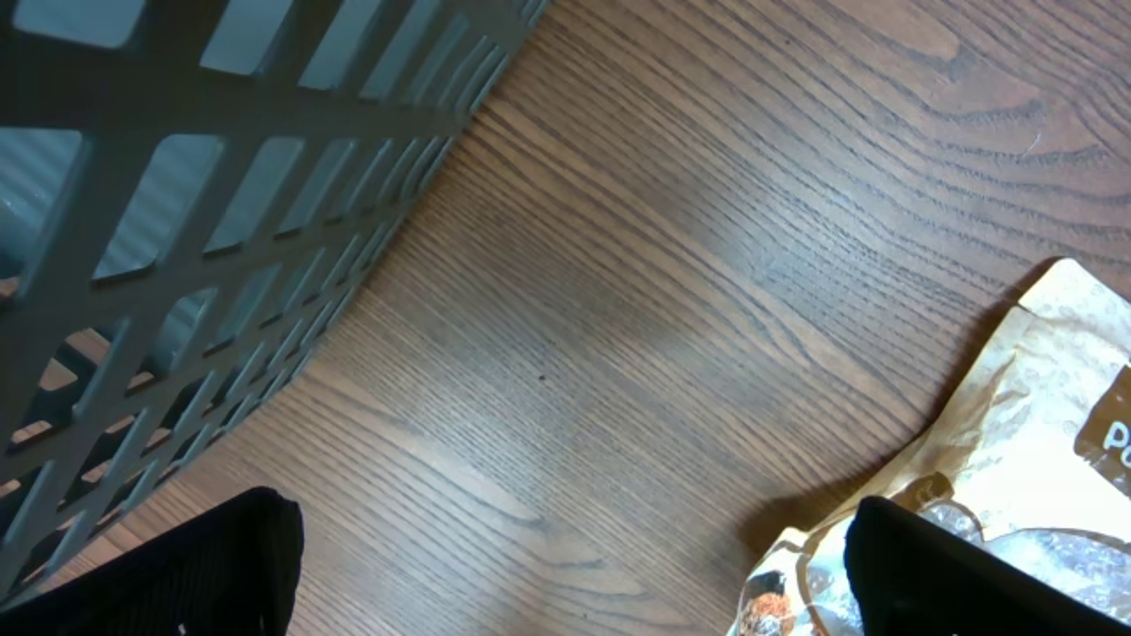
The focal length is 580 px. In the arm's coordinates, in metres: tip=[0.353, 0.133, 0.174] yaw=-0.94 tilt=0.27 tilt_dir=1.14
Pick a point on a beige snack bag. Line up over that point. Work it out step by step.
Beige snack bag: at (1011, 474)
Where the gripper would land: (617, 307)
Gap right in the image ≈ 0.164 m
Gap up in the image ≈ -0.057 m
Image right, in the arm's axes = (cos(yaw), sin(yaw)) = (cos(-0.94), sin(-0.94)) = (0.590, -0.808)
Image up, in the arm's axes = (-sin(yaw), cos(yaw)) = (0.808, 0.590)
Move = gap right * image right + gap up * image up = 0.164 * (0.590, -0.808) + (-0.057) * (0.808, 0.590) = (0.051, -0.166) m
Goal = tip + move = (0.353, 0.133) + (0.051, -0.166) = (0.404, -0.033) m
Distance to move = sqrt(0.051^2 + (-0.166)^2) = 0.174 m
Lined up before the move (within 0.02 m)? 0.174 >= 0.02, so no
